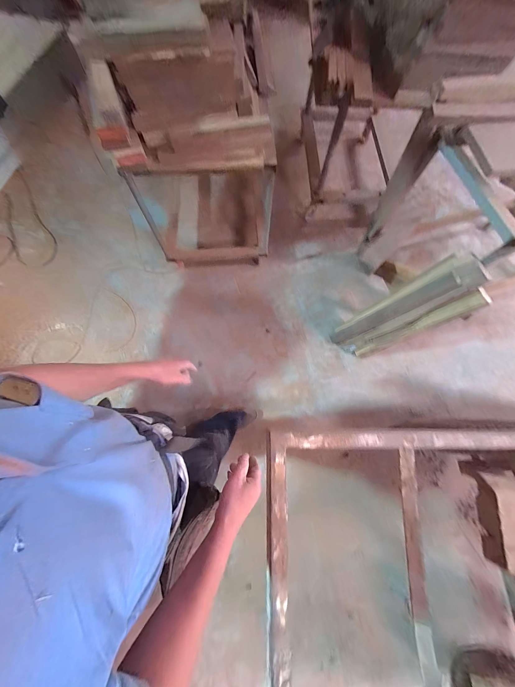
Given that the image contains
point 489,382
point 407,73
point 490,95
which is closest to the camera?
point 490,95

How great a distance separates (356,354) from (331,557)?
3.491 feet

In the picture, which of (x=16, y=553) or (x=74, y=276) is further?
(x=74, y=276)

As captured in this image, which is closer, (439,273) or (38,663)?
(38,663)

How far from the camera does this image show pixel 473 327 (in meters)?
1.352

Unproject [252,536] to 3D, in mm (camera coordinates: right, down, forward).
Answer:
(-27, 1096, 1264)

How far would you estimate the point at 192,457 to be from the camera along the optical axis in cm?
53.3

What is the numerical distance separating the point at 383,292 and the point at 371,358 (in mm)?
413

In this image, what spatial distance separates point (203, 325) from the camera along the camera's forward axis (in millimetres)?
1442

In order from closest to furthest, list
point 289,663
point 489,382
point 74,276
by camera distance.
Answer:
1. point 289,663
2. point 489,382
3. point 74,276

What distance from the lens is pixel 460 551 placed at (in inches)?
42.48

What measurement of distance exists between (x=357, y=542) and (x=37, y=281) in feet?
8.075

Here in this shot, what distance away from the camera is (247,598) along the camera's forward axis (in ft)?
3.377

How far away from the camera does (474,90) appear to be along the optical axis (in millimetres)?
753

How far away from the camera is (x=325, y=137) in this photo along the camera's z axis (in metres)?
1.869

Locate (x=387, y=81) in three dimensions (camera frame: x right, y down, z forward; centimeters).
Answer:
(60.0, -120.3, 102.5)

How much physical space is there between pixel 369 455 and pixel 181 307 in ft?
4.661

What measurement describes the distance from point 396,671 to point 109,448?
1579mm

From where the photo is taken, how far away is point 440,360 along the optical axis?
4.494 ft

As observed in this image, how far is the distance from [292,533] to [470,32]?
231.7cm

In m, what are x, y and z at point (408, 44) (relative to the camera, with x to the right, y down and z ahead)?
(0.610, -1.205, 0.901)

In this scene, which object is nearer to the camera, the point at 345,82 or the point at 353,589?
the point at 345,82

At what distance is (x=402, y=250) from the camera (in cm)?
162.6
